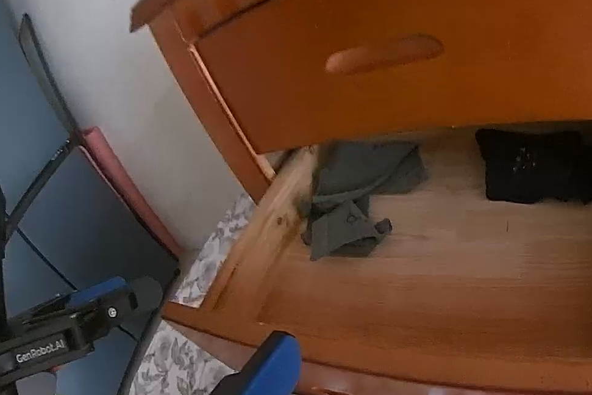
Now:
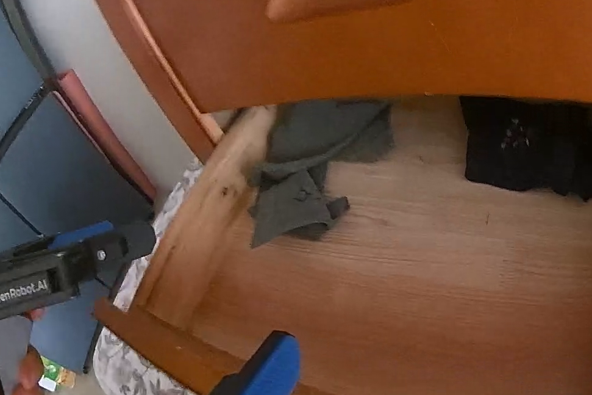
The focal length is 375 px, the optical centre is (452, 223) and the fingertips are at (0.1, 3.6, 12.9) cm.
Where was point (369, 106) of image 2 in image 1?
[401, 147]
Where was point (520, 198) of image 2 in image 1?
[532, 208]
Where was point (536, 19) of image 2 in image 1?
[528, 63]
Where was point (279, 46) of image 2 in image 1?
[333, 93]
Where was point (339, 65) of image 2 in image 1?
[384, 107]
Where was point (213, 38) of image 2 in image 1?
[275, 88]
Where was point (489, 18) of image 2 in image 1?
[495, 65]
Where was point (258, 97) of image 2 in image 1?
[310, 138]
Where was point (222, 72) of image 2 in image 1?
[279, 117]
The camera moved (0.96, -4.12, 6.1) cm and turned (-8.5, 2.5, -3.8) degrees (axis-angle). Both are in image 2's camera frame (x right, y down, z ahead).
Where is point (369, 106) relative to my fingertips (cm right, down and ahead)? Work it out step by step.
In image 1: (401, 147)
Lens distortion: too large to triangulate
Depth ≈ 33.5 cm
Right of the camera ≈ -7.8 cm
Down from the camera ≈ -11.1 cm
From the fingertips = (right, down, depth) − fingertips = (-7.8, -11.1, 33.5) − (0.1, 3.6, 12.9) = (-7.9, -14.7, 20.6) cm
Between the fingers? no
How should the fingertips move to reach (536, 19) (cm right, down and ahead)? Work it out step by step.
In image 1: (528, 63)
Lens distortion: too large to triangulate
Depth ≈ 16.1 cm
Right of the camera ≈ 4.1 cm
Down from the camera ≈ -10.0 cm
From the fingertips = (right, down, depth) − fingertips = (4.1, -10.0, 16.1) − (0.1, 3.6, 12.9) = (4.0, -13.6, 3.2) cm
Between the fingers? no
